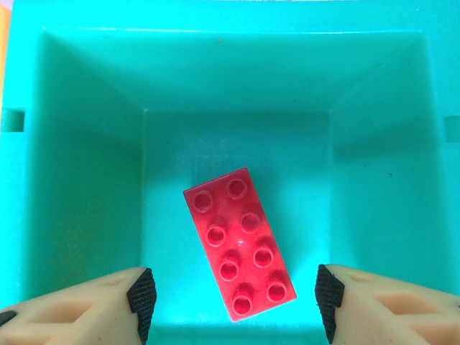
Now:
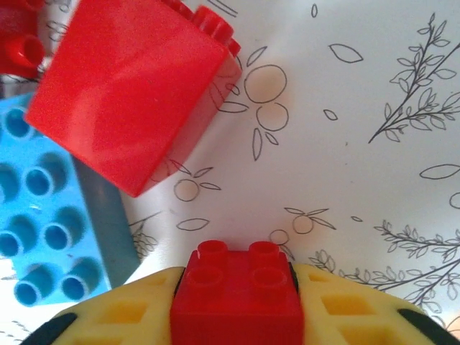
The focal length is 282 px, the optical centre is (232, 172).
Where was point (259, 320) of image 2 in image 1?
out of view
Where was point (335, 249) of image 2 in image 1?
out of view
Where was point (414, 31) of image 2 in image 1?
out of view
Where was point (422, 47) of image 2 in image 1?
out of view
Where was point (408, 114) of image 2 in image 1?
out of view
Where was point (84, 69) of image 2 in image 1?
out of view
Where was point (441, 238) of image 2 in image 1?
out of view
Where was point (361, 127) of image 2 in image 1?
out of view
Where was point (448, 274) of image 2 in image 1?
out of view
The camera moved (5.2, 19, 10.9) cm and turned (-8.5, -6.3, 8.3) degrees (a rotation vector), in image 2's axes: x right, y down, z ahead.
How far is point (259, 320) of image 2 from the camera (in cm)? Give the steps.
Match in image 1: out of view, so can't triangulate
Estimated depth ≈ 6.5 cm
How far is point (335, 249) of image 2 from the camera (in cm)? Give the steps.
Match in image 1: out of view, so can't triangulate
Estimated depth ≈ 9.2 cm
